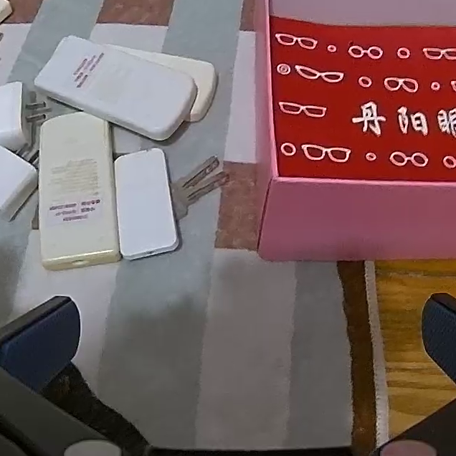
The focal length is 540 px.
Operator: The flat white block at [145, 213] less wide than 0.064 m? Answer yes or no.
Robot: yes
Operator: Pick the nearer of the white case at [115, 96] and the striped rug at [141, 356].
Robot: The closer one is the striped rug.
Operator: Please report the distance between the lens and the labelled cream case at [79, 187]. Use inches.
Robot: Estimated at 14.3 in.
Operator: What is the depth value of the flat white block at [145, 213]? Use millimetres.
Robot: Estimated at 359 mm.
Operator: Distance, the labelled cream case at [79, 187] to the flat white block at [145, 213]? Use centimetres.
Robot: They're about 5.3 cm apart.
